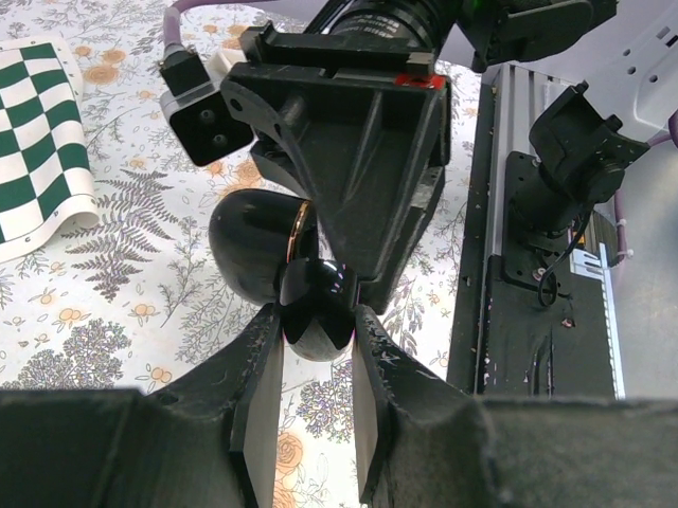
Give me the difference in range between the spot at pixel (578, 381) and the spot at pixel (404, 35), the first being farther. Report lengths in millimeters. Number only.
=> 194
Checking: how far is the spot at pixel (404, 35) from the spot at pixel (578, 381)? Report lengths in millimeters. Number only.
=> 345
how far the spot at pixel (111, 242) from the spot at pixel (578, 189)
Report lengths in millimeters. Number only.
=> 438
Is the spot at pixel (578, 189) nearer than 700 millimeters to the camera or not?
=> yes
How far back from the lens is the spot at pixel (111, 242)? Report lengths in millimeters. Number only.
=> 418
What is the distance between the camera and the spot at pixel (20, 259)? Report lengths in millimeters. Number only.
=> 393
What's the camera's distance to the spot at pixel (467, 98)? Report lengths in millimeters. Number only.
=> 644
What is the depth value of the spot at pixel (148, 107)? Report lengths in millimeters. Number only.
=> 531
